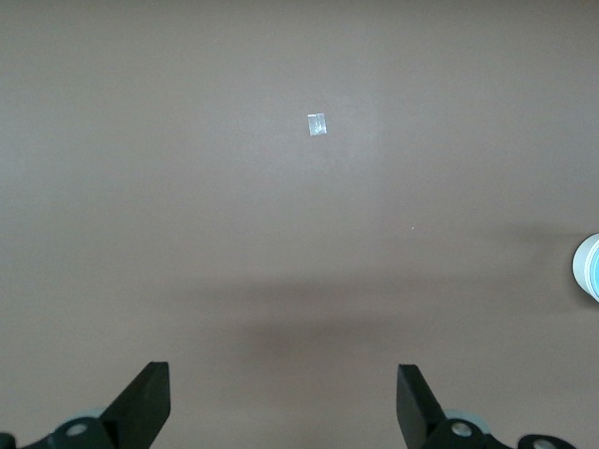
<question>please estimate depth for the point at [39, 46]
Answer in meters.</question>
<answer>Roughly 0.569 meters.</answer>
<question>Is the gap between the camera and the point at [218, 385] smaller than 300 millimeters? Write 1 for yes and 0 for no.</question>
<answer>0</answer>
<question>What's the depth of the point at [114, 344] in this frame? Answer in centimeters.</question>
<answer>Roughly 61.0 centimeters.</answer>
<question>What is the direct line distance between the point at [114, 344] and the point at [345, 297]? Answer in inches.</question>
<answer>Roughly 14.6 inches.</answer>
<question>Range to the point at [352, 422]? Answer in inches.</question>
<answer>Roughly 23.9 inches.</answer>
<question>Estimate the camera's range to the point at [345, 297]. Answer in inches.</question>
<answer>Roughly 23.2 inches.</answer>
